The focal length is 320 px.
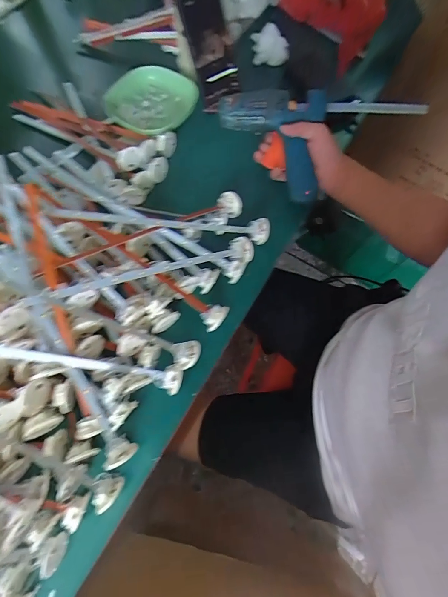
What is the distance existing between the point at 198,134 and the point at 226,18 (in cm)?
27.1

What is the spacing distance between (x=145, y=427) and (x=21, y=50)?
895 millimetres

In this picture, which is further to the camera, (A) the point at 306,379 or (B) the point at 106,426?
(A) the point at 306,379

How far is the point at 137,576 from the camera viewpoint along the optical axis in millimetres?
453

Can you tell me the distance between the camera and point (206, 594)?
454 mm

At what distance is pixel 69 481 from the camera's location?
1.152 feet

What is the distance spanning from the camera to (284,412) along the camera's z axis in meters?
0.625

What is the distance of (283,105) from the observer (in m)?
0.479

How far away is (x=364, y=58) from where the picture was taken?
0.649 metres

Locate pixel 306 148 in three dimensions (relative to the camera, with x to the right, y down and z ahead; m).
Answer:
(0.125, -0.227, 0.479)

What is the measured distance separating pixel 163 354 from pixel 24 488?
0.673 feet

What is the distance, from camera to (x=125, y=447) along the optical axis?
1.206 ft

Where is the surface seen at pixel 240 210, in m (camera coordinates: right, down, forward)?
(0.025, -0.135, 0.486)

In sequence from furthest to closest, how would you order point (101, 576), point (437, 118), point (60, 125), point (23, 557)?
point (437, 118) → point (60, 125) → point (101, 576) → point (23, 557)

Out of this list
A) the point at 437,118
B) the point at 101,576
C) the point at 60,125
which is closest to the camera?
the point at 101,576

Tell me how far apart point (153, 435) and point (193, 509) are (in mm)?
745

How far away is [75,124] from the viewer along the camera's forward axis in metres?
0.550

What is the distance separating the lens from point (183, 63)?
0.590m

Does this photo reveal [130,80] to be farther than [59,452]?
Yes

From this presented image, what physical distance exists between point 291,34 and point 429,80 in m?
0.287

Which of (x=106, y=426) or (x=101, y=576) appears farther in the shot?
(x=101, y=576)

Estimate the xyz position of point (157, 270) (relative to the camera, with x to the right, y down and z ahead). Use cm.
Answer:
(-8.5, -3.6, 40.4)

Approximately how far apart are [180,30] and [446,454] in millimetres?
699
